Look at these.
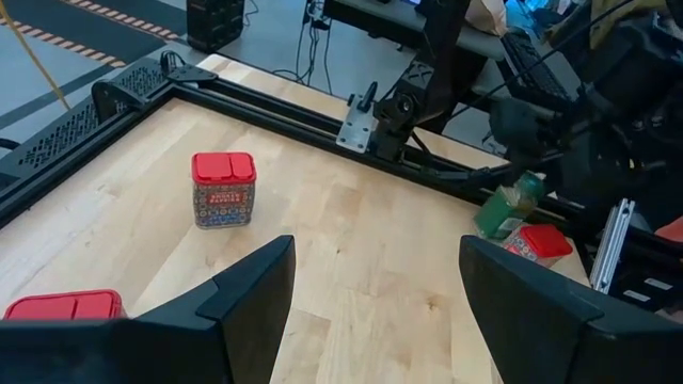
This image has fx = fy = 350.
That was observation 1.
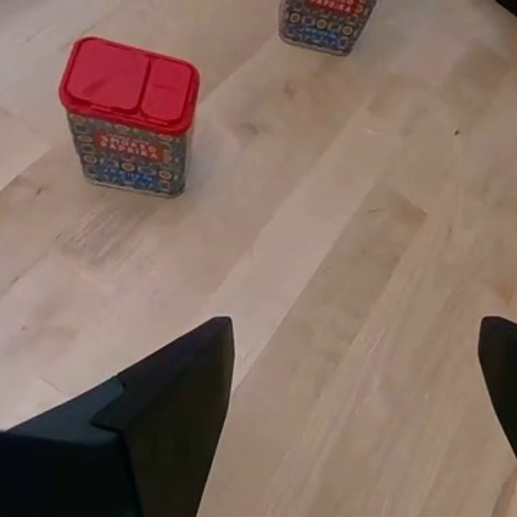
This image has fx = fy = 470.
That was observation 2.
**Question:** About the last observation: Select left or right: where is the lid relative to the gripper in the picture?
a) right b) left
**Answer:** b

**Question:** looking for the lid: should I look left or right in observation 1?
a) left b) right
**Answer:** a

